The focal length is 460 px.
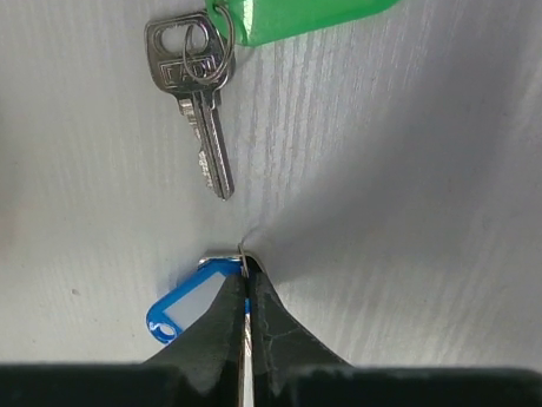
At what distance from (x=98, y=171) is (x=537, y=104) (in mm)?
127

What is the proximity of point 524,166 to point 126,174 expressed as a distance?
114 mm

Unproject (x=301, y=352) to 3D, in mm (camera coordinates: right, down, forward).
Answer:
(5, 27, 82)

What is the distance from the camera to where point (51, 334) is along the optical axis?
0.211 m

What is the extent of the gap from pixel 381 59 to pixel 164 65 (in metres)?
0.057

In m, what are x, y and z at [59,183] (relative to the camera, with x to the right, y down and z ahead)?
(-0.076, -0.007, 0.162)

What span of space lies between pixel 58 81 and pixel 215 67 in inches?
2.20

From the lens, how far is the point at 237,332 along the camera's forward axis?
0.094 meters

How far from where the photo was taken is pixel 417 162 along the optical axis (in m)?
0.117

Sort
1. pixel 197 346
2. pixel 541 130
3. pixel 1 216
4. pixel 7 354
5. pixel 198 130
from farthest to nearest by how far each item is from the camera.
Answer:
1. pixel 7 354
2. pixel 1 216
3. pixel 198 130
4. pixel 541 130
5. pixel 197 346

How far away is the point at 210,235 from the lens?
15.0 centimetres

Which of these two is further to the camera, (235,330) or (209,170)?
(209,170)

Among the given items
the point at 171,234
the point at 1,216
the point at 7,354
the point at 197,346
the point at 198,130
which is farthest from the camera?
the point at 7,354

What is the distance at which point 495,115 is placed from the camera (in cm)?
10.6

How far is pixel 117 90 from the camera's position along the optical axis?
0.136 meters

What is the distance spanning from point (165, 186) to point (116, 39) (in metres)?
0.045

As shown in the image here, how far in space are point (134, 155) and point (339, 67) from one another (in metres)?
0.070

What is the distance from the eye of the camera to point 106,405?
0.031m

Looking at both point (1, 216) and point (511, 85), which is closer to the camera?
point (511, 85)

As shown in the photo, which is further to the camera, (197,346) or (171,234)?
(171,234)

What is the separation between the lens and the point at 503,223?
4.59 inches

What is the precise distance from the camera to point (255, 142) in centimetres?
12.9

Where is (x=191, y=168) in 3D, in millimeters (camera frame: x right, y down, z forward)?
(-24, -11, 140)
